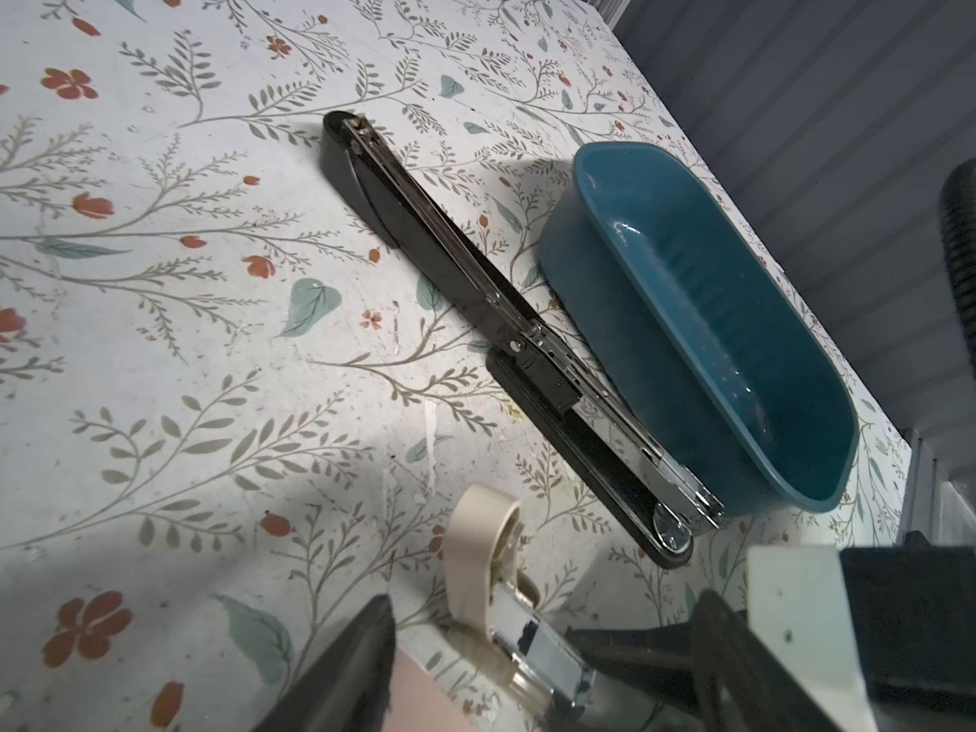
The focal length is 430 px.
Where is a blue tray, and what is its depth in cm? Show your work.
Location: (706, 406)
Opposite edges: (574, 167), (822, 511)
Apparent size = sqrt((822 - 574)**2 + (511 - 167)**2) = 424 px
True size ~ 21.8 cm
Depth = focal length * true size / apparent size = 430 * 21.8 / 424 = 22.1 cm
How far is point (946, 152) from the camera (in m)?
0.481
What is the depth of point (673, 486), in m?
0.220
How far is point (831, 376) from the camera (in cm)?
32.2
